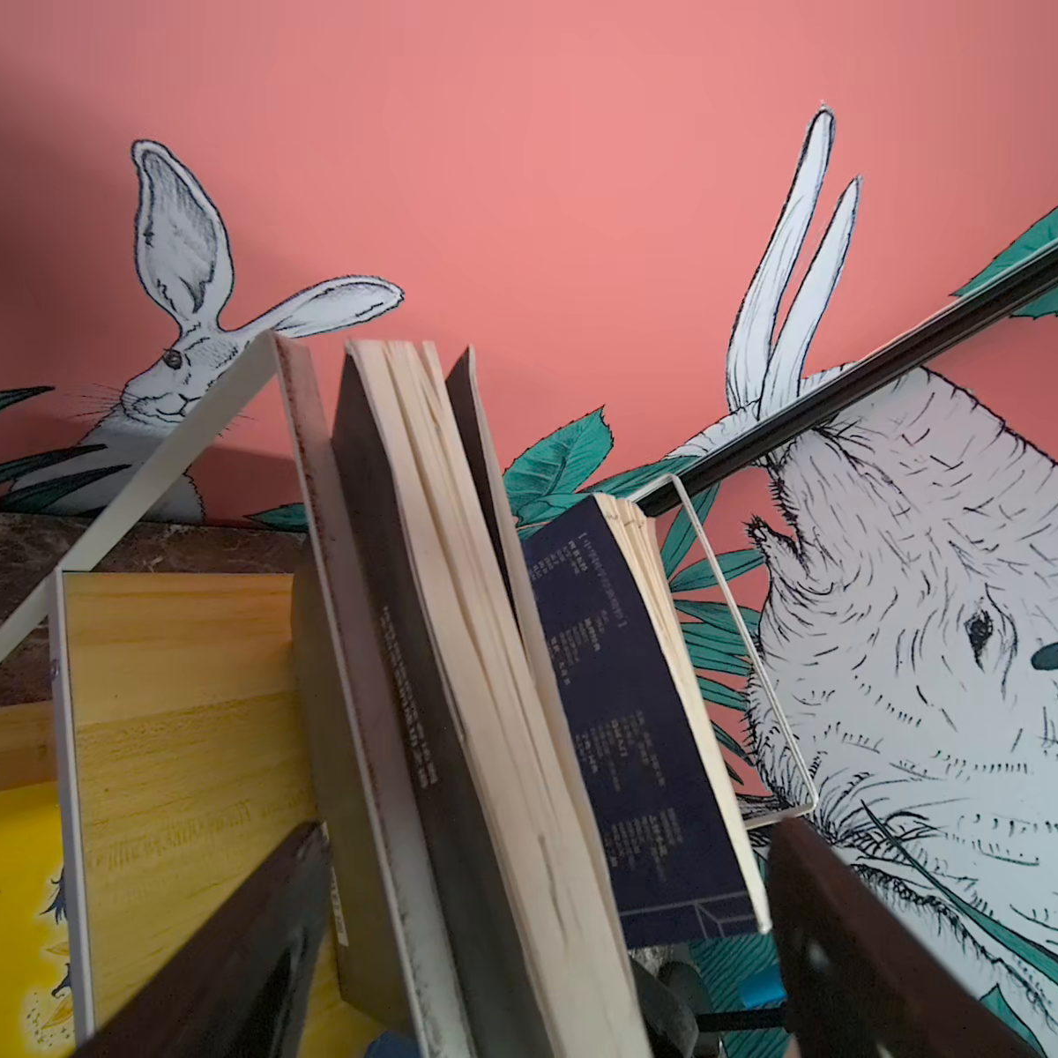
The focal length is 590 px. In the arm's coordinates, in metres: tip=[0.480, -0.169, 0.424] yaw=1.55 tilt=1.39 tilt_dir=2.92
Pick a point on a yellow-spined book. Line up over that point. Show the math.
Yellow-spined book: pixel (11, 912)
Spot straight below the gripper: (460, 881)
Offset right in the image ≈ -0.006 m
Offset up in the image ≈ 0.055 m (as if seen from straight overhead; perspective puts the point's pixel below the landing spot)
Image right, in the arm's axes = (cos(yaw), sin(yaw)) = (cos(1.55), sin(1.55)) = (0.021, 1.000)
Image up, in the arm's axes = (-sin(yaw), cos(yaw)) = (-1.000, 0.021)
Move = offset right * image right + offset up * image up = -0.006 * (0.021, 1.000) + 0.055 * (-1.000, 0.021) = (-0.055, -0.005) m
Target = tip + move = (0.480, -0.169) + (-0.055, -0.005) = (0.425, -0.174) m
Length of the move = sqrt((-0.055)^2 + (-0.005)^2) = 0.055 m
Lined up before the move (within 0.02 m)? 0.055 >= 0.02, so no
